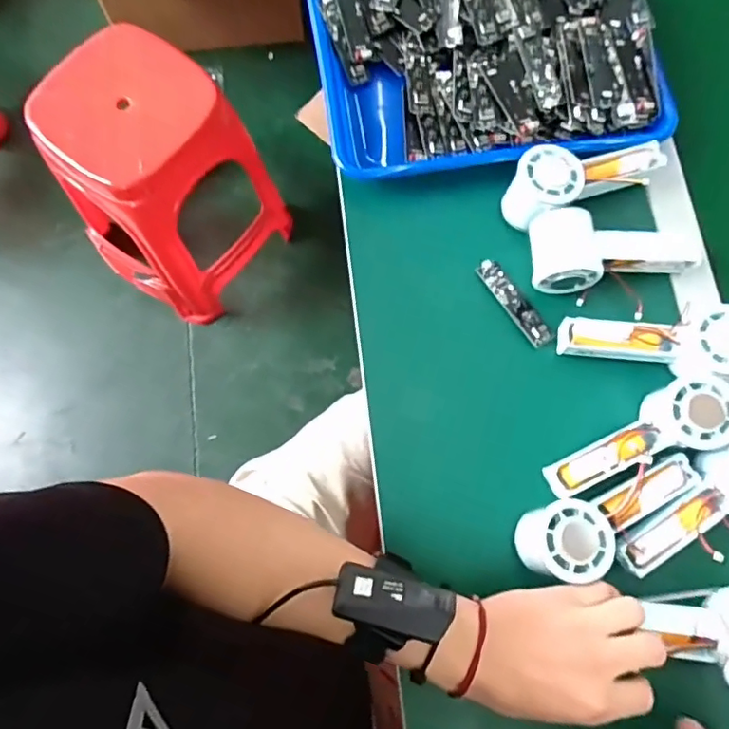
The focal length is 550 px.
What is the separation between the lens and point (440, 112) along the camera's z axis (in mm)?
541

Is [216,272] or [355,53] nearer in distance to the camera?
[355,53]

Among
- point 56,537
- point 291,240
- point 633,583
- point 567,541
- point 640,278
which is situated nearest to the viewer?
point 56,537

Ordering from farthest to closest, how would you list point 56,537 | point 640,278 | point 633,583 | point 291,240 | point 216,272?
point 291,240, point 216,272, point 640,278, point 633,583, point 56,537

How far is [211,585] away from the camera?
348mm

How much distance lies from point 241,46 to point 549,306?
1.403 metres

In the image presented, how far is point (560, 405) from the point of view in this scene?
1.632ft

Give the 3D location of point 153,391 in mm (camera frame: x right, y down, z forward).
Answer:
(-478, 61, 1242)

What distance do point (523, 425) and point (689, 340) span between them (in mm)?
152

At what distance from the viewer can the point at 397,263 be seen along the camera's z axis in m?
0.507

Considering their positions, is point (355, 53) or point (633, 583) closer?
point (633, 583)

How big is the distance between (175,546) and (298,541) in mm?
80

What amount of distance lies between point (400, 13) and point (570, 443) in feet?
1.487

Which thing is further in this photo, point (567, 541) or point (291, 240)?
point (291, 240)

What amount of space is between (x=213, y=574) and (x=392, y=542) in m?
0.171

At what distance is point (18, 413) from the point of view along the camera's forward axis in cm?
118.5

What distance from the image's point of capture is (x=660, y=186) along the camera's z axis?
533mm

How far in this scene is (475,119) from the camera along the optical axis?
1.721 feet

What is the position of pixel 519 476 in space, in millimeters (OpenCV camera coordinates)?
(140, 101, 494)

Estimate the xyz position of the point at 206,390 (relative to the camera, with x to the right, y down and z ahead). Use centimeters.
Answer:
(-36.1, 6.0, 125.3)

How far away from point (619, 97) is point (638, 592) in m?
0.448

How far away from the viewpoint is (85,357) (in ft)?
4.257

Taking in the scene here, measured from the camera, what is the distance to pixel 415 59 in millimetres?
548
